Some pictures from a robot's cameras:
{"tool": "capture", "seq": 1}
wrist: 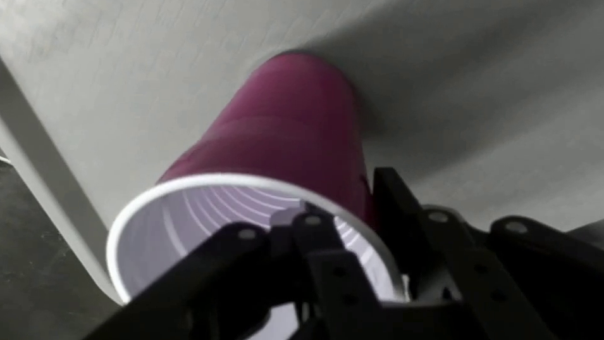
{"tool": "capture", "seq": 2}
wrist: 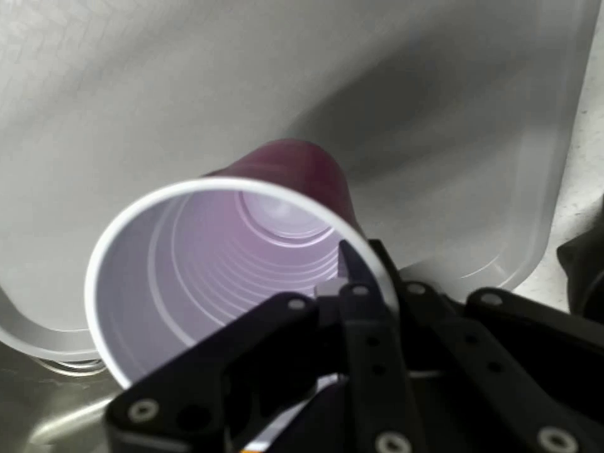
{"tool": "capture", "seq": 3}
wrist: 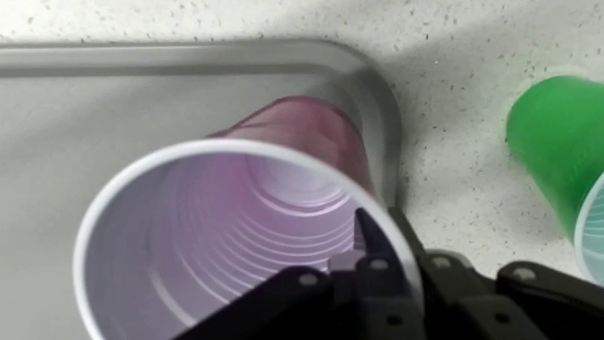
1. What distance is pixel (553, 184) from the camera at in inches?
9.6 in
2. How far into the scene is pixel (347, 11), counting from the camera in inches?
11.2 in
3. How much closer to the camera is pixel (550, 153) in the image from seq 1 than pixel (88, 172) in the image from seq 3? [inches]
2.2 in
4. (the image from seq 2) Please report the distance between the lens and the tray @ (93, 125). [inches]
10.5 in
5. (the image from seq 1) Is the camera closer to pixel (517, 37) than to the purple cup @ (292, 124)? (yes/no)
no
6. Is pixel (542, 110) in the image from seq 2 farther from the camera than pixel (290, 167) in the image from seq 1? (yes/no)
yes
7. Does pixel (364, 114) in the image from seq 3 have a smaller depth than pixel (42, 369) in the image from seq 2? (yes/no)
yes
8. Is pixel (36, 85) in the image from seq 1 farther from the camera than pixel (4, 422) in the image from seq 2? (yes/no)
no
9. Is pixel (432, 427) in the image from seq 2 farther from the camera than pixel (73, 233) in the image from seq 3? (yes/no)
no
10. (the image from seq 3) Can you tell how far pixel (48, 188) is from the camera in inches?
12.5 in
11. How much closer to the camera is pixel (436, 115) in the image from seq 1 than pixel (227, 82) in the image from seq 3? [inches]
2.0 in
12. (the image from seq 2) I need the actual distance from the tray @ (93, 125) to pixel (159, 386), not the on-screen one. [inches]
8.7 in
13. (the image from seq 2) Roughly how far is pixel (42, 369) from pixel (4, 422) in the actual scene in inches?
4.4 in
